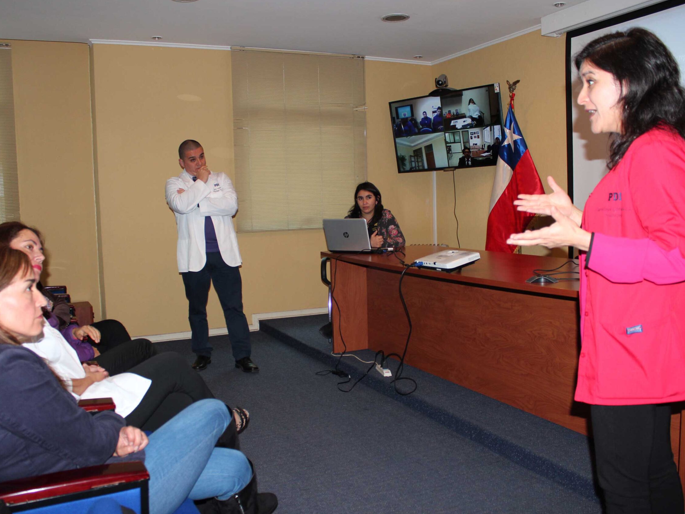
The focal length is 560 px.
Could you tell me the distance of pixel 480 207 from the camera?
5.42 metres

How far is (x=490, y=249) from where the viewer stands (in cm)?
511

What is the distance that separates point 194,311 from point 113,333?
1171 mm

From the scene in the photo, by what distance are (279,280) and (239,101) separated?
5.69 ft

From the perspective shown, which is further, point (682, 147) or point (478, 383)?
point (478, 383)

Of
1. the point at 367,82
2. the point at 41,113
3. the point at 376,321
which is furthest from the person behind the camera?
the point at 367,82

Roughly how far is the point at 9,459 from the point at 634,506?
1432 millimetres

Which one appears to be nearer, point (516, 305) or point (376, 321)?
point (516, 305)

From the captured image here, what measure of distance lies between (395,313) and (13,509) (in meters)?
2.82

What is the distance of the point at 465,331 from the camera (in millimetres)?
3146

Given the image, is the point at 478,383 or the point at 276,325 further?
the point at 276,325

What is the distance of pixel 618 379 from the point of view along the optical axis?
4.22 ft

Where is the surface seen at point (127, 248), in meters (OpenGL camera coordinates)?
(-1.90, 0.08, -4.92)

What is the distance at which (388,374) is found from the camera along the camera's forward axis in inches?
137

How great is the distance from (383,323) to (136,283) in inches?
93.6

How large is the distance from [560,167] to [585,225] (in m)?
3.45

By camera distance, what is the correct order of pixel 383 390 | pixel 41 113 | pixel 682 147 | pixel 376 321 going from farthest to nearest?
1. pixel 41 113
2. pixel 376 321
3. pixel 383 390
4. pixel 682 147

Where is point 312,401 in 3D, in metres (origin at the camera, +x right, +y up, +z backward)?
(-0.18, -0.88, -3.38)

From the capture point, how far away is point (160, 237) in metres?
5.02

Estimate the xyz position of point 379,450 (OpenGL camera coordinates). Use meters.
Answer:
(0.18, -0.93, -2.68)

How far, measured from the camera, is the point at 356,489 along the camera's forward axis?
232cm

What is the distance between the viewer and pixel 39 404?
1.24 meters

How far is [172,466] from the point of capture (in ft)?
4.68
